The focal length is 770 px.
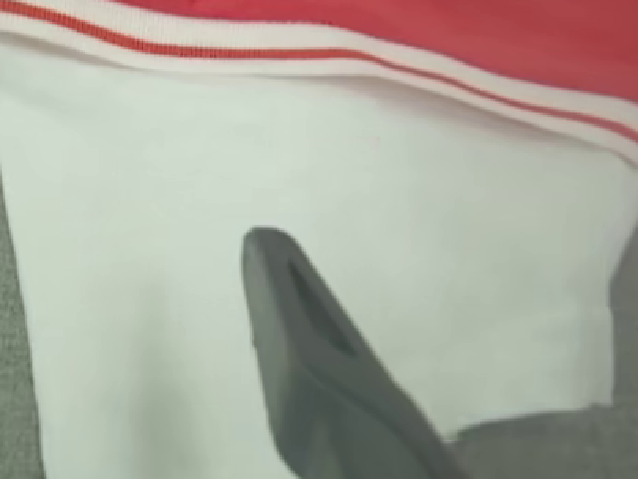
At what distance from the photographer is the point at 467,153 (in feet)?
0.592

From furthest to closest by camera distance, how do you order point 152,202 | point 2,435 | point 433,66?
point 433,66 > point 152,202 > point 2,435

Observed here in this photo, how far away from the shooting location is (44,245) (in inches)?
5.73

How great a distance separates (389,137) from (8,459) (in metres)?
0.105

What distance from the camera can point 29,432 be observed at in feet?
0.418

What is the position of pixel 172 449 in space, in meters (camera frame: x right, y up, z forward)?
(-0.024, -0.036, 0.131)

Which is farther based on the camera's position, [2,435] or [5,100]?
[5,100]

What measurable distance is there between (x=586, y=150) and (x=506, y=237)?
0.032 meters

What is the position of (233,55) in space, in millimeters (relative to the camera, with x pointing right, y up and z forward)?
(-19, 42, 180)

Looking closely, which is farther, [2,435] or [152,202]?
[152,202]

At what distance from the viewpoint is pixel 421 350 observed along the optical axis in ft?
0.509

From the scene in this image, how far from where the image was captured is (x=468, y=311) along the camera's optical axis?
0.161 m

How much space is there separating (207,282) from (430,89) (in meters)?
0.069

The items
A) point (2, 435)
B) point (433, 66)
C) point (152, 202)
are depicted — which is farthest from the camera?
point (433, 66)

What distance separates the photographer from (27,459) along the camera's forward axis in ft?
0.408

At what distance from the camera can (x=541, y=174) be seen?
0.598 ft

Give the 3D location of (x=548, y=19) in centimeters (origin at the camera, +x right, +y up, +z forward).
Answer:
(5.7, 5.7, 22.3)

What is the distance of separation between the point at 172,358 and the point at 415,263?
0.173 feet

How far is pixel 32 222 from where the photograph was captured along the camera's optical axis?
0.484 ft

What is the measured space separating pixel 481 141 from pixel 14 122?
101mm

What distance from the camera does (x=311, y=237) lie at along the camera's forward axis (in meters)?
0.161

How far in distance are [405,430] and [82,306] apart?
77mm
